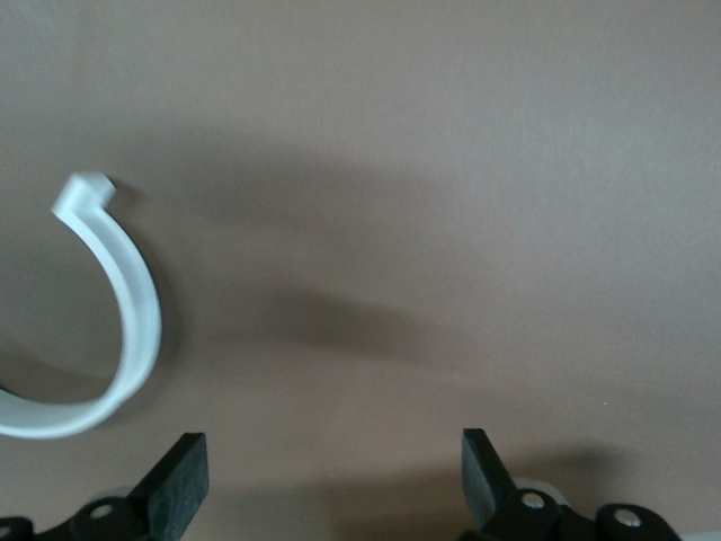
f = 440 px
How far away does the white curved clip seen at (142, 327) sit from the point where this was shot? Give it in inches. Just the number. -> 10.1
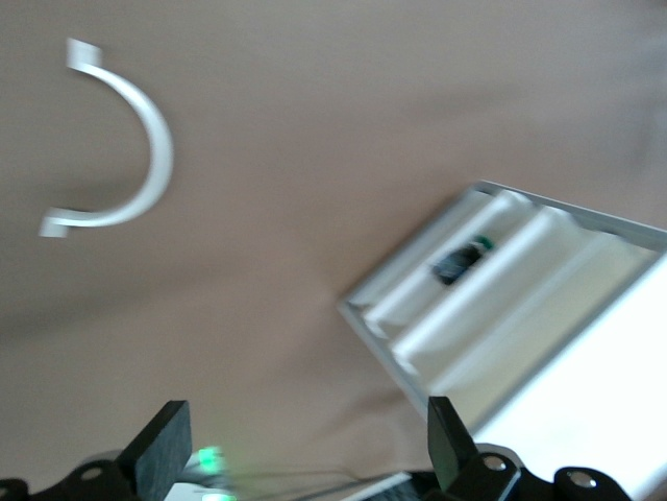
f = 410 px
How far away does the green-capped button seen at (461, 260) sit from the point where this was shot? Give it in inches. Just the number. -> 20.3
